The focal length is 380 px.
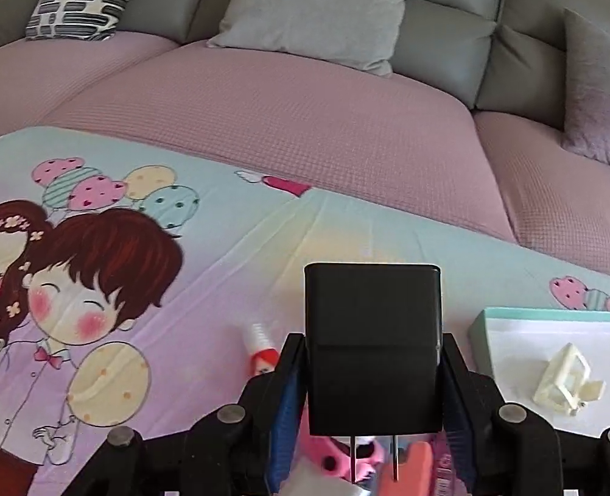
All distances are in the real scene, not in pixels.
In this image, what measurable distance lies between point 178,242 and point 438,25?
812 millimetres

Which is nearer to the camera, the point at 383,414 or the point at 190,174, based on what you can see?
the point at 383,414

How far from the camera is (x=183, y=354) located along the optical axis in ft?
0.797

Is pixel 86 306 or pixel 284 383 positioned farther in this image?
pixel 86 306

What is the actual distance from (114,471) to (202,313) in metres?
0.211

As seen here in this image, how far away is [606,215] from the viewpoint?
1.531 ft

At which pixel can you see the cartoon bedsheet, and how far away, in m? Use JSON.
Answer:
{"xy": [64, 256], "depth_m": 0.278}

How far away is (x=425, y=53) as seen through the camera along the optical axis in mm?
766

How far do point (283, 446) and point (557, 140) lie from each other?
0.876 m

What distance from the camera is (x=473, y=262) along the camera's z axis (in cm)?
34.7

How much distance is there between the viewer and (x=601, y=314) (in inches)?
10.59

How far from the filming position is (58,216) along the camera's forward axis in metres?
0.306

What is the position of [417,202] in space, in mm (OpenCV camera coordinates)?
(136, -56, 439)

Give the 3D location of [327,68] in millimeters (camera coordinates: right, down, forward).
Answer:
(35, -354, 680)

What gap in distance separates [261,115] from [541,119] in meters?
0.702

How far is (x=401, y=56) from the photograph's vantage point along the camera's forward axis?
2.525ft

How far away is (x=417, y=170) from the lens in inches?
18.42

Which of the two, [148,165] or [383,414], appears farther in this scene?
[148,165]
